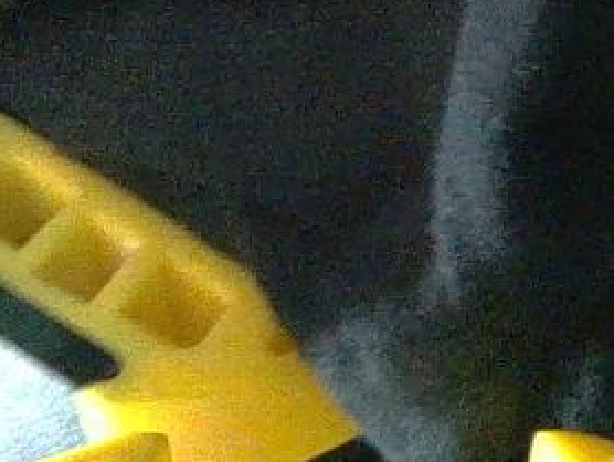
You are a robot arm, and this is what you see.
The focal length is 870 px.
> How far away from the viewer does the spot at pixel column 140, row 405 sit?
It's roughly 10.2 cm from the lens.
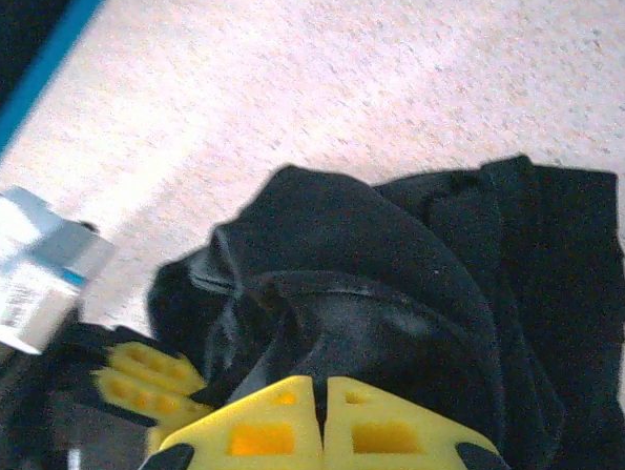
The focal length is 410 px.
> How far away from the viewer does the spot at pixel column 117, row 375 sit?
It's roughly 19.4 cm from the lens.
